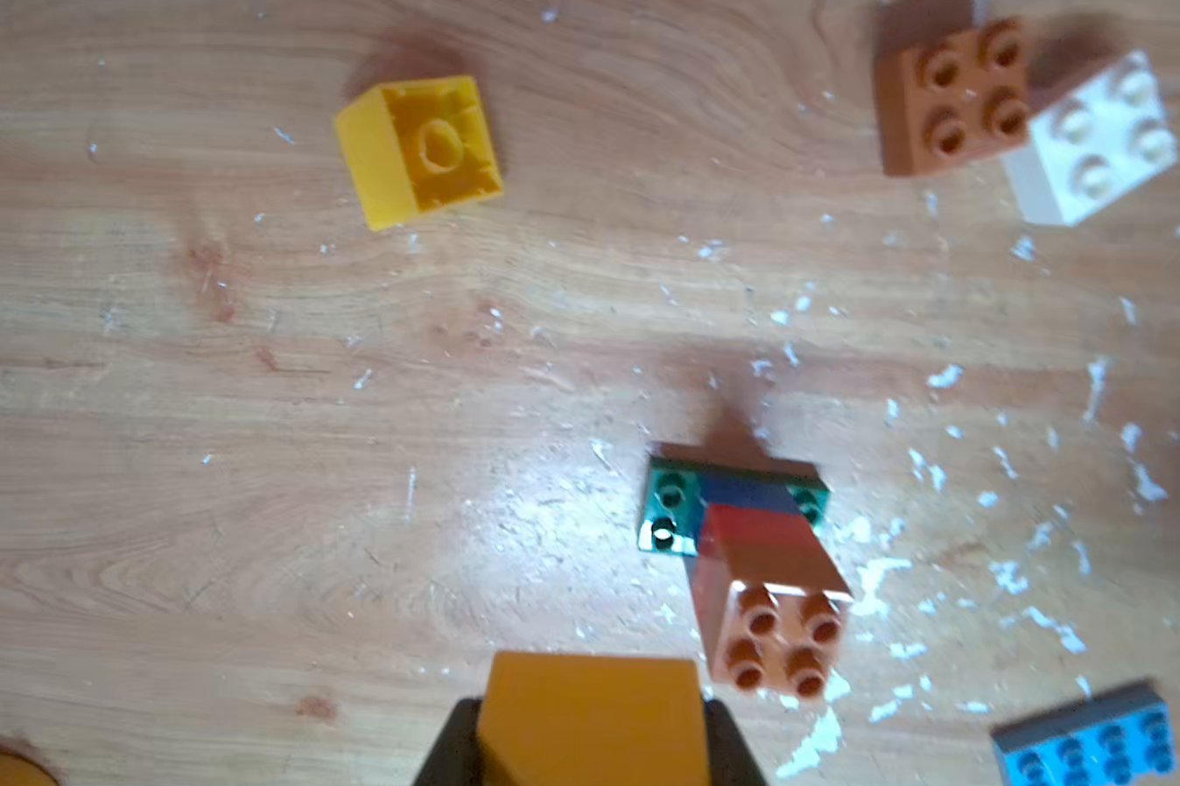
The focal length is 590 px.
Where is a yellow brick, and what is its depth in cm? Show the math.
Position in the image: (413, 136)
Edges: (348, 166), (486, 126)
Size in the image = sqrt((486 - 348)^2 + (166 - 126)^2) = 144 px
Actual size: about 4.2 cm
Distance from the camera = focal length * actual size / size in the image = 590 * 4.2 / 144 = 17.2 cm
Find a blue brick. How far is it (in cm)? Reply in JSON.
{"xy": [1085, 748], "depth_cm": 23.6}
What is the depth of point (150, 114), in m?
0.182
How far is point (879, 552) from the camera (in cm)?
22.4
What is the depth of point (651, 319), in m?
0.200
